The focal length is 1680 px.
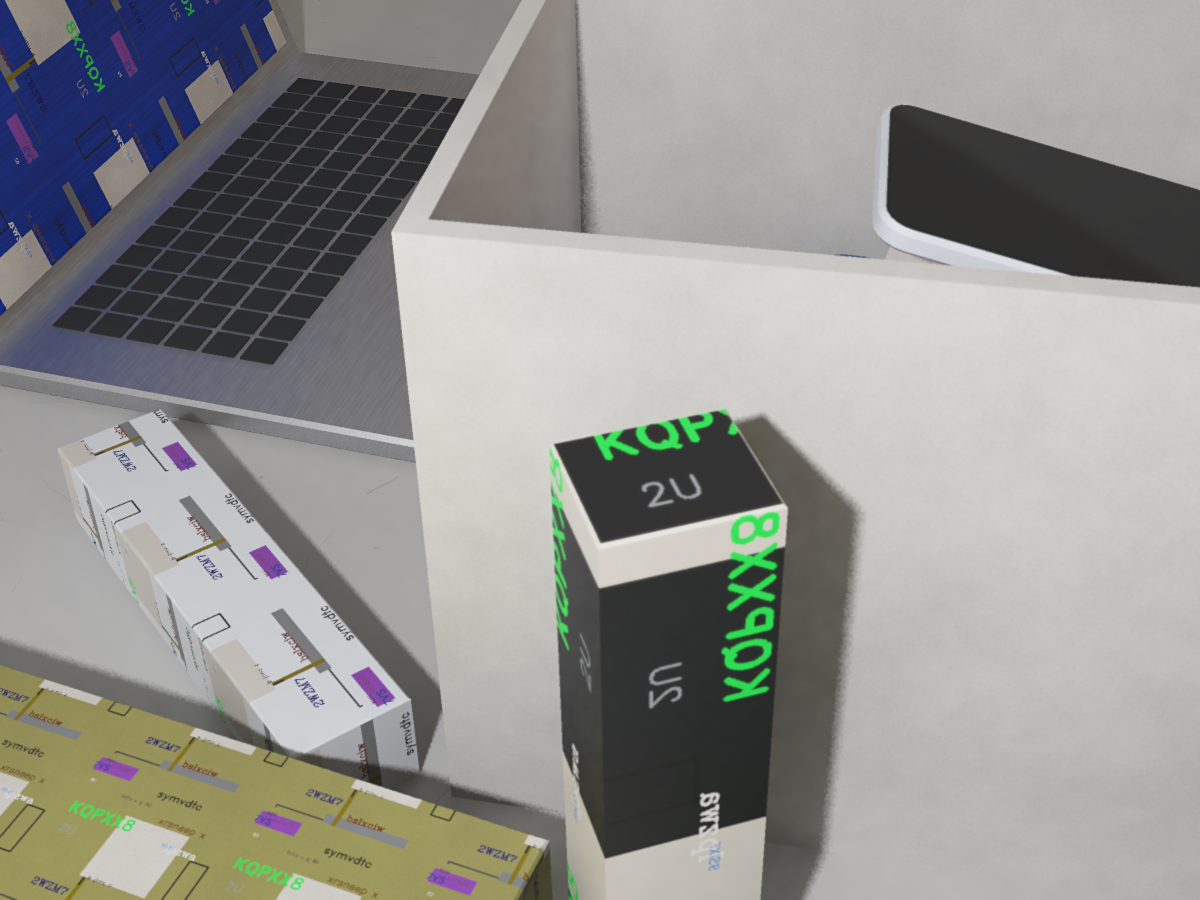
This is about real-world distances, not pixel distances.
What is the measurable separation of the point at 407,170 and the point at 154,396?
215 mm

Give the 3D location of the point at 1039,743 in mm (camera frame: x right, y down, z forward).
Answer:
(130, 87, 499)

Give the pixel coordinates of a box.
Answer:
(237, 605)

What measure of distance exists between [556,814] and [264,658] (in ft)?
0.364

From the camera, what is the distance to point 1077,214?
0.517 metres

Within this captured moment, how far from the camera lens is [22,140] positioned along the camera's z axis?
78.5cm

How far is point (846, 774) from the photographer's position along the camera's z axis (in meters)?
0.523

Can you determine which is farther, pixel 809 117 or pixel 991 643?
pixel 809 117

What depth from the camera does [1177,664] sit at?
0.469 meters

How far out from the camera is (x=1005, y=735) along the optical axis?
0.499m

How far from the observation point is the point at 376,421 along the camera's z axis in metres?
0.713

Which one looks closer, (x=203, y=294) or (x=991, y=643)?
(x=991, y=643)

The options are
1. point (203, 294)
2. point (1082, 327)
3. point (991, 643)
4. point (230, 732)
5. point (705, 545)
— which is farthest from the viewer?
point (203, 294)

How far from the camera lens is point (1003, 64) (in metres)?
0.574

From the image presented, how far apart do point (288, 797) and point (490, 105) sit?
21.2cm

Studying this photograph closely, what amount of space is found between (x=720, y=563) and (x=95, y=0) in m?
0.593

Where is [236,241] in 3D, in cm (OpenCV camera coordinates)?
(-17.9, -10.2, 82.8)

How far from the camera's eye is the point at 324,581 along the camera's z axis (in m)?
0.652
